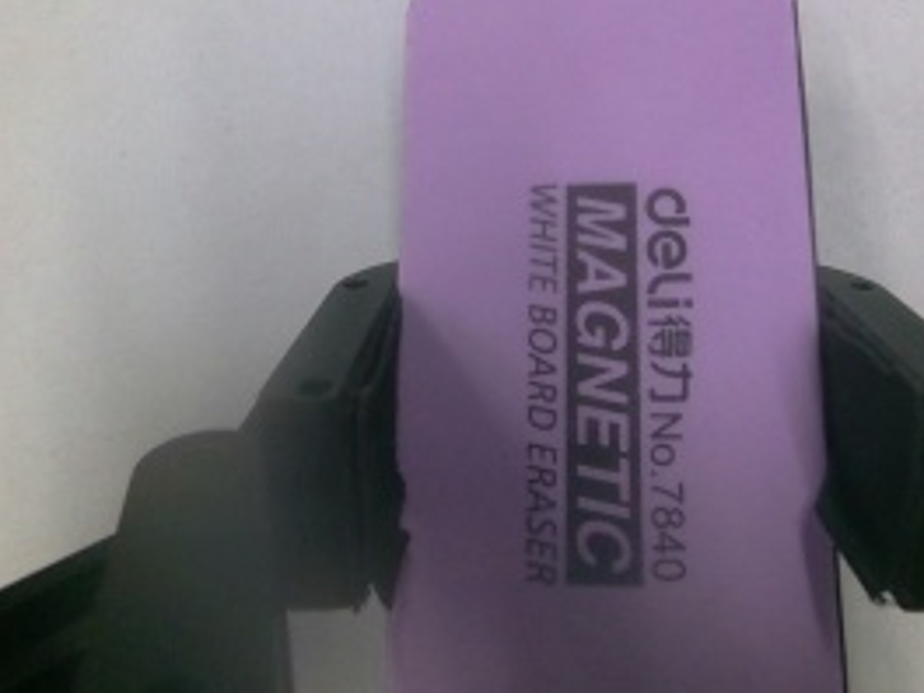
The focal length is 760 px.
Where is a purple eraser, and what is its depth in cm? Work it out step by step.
Location: (621, 561)
Opposite edges: (404, 320), (813, 320)
Size in pixels = 813 - 404 = 409 px
Physical size ≈ 4.5 cm
Distance from the camera = focal length · physical size / size in pixels = 760 · 4.5 / 409 = 8.4 cm
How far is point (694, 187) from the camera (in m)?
0.083
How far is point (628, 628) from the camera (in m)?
0.080
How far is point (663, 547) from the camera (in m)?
0.081
